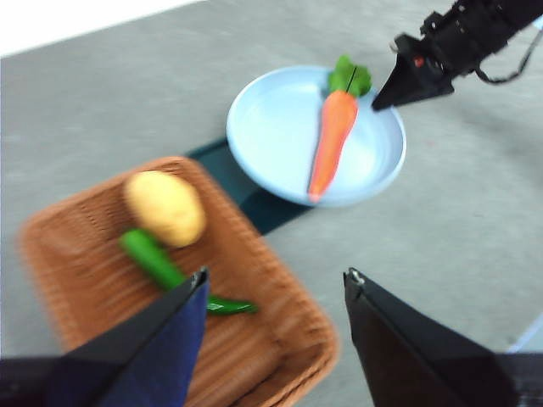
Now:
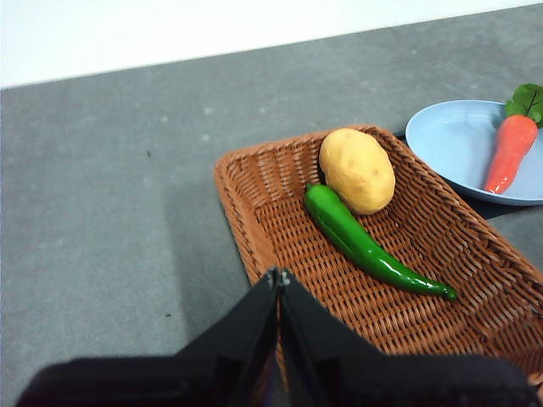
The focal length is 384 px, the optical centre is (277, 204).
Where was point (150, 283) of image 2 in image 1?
out of view
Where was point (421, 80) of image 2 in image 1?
[234, 69]
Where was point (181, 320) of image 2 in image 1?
hidden
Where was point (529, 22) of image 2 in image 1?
out of view
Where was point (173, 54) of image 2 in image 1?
out of view
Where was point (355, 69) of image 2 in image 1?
[169, 61]
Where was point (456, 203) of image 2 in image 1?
[248, 232]
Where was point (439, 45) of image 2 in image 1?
[250, 22]
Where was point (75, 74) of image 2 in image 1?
out of view
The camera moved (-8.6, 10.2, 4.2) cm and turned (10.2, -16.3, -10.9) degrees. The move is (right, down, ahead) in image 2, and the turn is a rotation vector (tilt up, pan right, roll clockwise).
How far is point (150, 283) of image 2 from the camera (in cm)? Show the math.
Match in image 1: out of view, so can't triangulate
Depth ≈ 35.3 cm
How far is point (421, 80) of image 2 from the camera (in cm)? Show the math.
Match in image 1: (234, 69)
Lens distortion: small
Without the rotation = (234, 69) rotated by (-10.2, 16.3, 10.9) degrees = (363, 145)
Parallax in y = 145 − 80 = 65 px
Pixels from centre = 145 − 204 = -59 px
Depth = (focal length × move down − pixels from centre × move ahead) / parallax = (384 × 10.2 − (-59) × 4.2) / 65 = (3916.8 − (-247.8)) / 65 = 4164.6 / 65 = 64.1 cm
